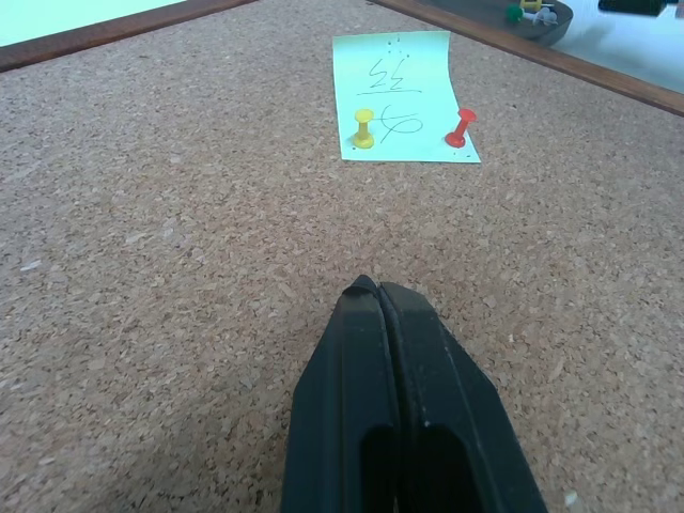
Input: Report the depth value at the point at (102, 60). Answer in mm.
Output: 181mm
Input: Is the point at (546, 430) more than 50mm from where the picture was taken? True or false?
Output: true
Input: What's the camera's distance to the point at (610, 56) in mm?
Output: 255mm
